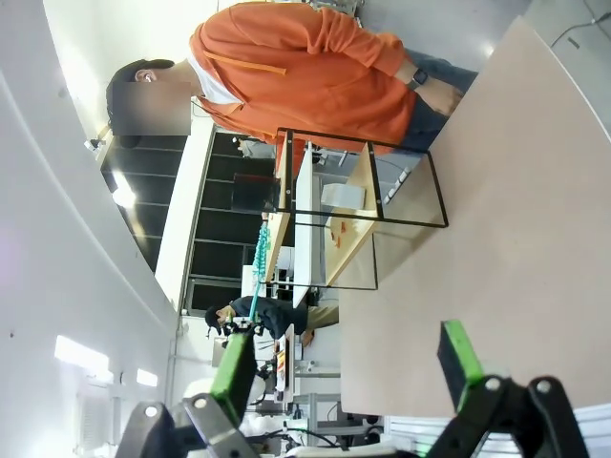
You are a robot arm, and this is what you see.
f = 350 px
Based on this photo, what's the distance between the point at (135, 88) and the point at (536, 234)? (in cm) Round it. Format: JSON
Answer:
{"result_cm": 101}
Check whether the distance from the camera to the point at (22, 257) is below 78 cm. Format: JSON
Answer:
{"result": false}
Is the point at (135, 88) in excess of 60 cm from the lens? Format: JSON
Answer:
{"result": true}
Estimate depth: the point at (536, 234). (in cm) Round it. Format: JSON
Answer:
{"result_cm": 42}
